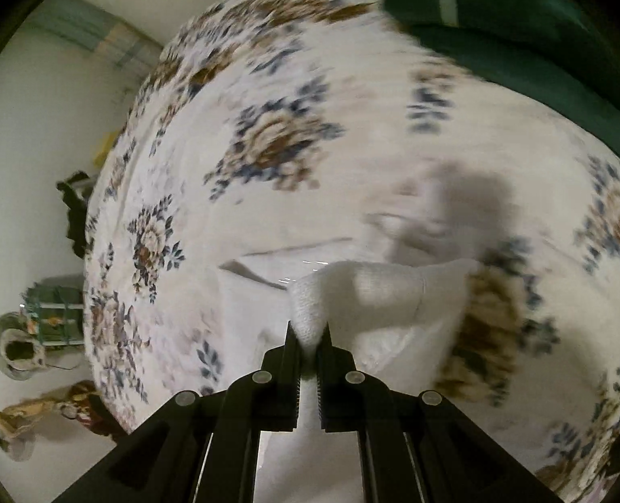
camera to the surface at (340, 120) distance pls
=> Around 10.2 inches.
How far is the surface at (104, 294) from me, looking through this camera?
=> Around 16.4 inches.
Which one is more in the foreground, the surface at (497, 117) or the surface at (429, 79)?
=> The surface at (497, 117).
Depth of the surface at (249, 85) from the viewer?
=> Around 12.5 inches.
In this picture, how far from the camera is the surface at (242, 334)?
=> Around 10.5 inches.
